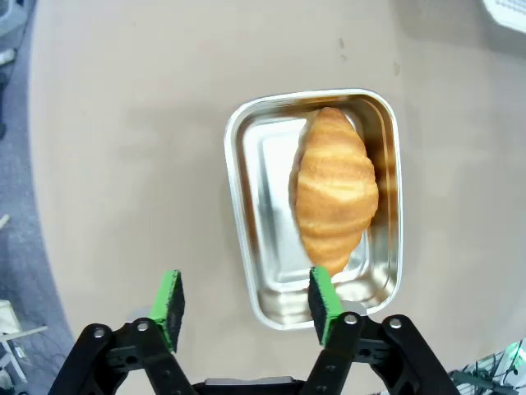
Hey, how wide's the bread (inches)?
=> 2.7 inches.
